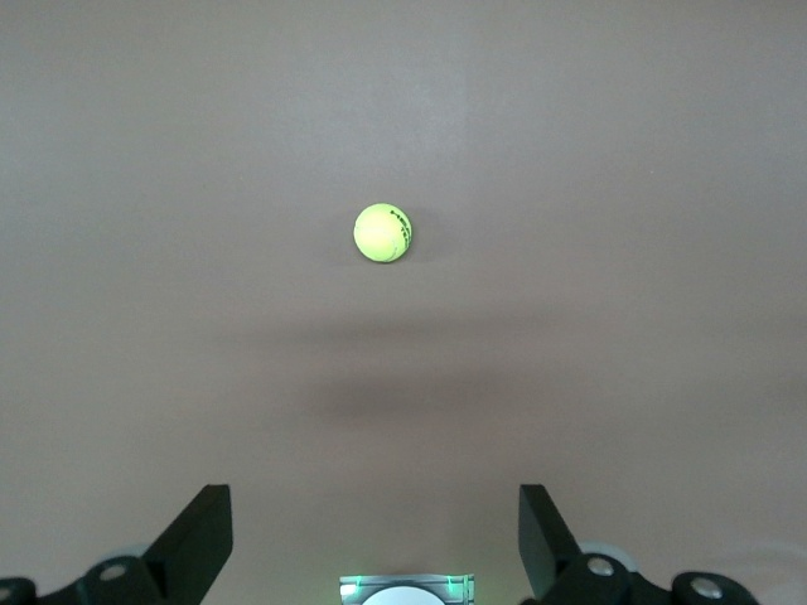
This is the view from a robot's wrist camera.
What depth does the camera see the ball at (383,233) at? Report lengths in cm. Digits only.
53.8
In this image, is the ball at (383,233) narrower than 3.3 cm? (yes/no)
No
